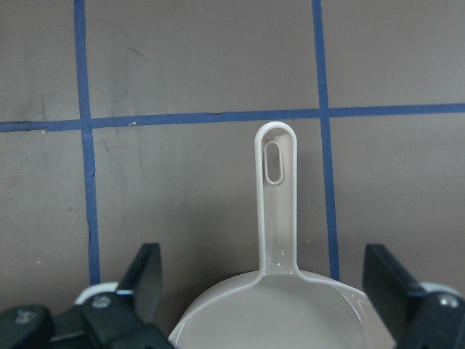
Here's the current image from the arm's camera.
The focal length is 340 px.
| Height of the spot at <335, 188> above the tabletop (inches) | 0 |
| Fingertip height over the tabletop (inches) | 7 |
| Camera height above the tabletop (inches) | 13 |
